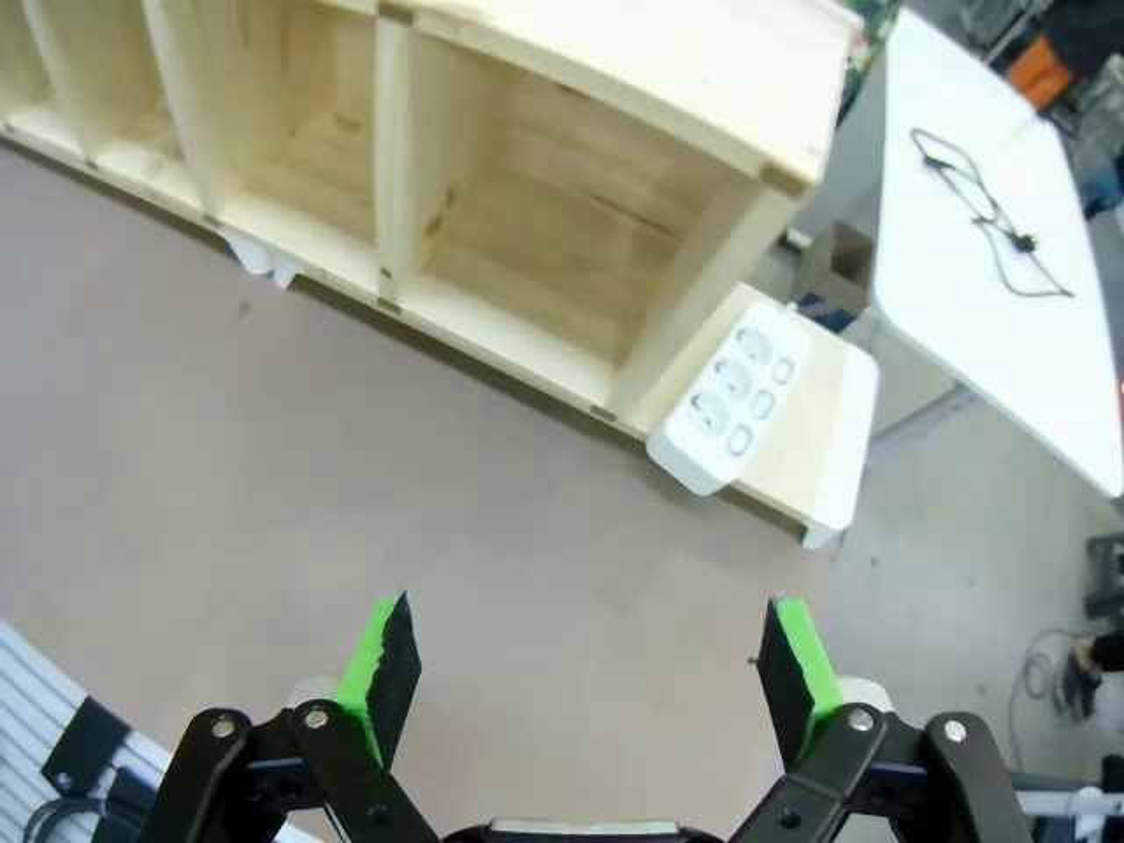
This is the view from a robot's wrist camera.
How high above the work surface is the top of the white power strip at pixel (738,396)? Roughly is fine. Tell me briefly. Its top is 95 millimeters up.
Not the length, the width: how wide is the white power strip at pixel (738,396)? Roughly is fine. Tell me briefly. I'd put it at 74 millimeters.
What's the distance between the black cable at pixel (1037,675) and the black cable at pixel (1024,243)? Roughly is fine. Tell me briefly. About 1588 millimeters.
